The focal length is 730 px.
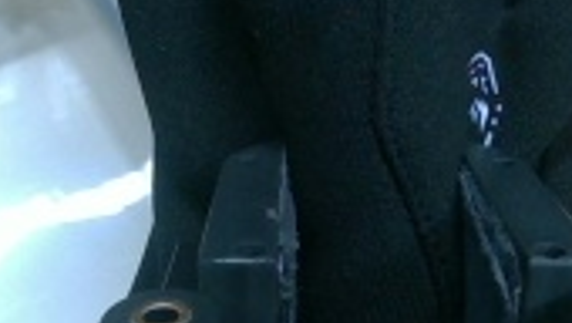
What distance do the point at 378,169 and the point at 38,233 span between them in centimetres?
20.0

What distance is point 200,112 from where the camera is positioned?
4.09 inches

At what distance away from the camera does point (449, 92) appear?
0.314 ft

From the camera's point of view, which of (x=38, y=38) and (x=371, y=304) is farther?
(x=38, y=38)

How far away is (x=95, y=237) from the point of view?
0.268 m

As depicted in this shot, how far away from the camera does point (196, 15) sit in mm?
102

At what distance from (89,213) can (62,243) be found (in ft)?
0.048

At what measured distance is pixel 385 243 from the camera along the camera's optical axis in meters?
0.096

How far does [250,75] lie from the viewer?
10.3 cm

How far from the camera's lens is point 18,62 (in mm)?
294

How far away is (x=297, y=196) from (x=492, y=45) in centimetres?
3.5

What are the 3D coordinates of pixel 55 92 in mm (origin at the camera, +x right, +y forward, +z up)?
(-89, 290, 26)

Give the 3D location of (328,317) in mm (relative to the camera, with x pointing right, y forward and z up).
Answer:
(6, 97, -21)

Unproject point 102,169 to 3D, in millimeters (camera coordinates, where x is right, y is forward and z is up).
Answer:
(-69, 278, -4)

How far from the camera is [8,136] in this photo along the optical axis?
28.1cm

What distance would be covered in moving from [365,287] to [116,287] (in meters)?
0.181

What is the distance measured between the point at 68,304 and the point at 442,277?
0.191m

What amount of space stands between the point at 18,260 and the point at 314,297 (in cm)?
19.3

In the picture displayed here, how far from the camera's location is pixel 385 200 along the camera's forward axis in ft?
0.314
